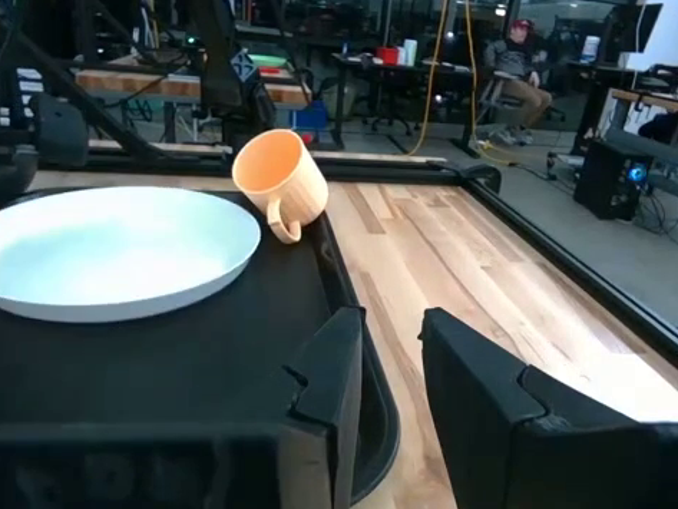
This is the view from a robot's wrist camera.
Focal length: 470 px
The point at x=624, y=384 — depth? Measure in cm.
~34.7cm

If you stretched a string from the point at x=675, y=214 straight to the point at x=336, y=158, how long would it be? Measure in cm.
~338.4cm

Figure out whether the point at x=675, y=214 or the point at x=123, y=86 is nearer the camera.
The point at x=123, y=86

What depth does the camera see the point at x=263, y=235 at? Measure in cm.
~53.0cm

Going by depth from the camera, is the point at x=336, y=158 the nearer one relative to the point at x=489, y=478?
No

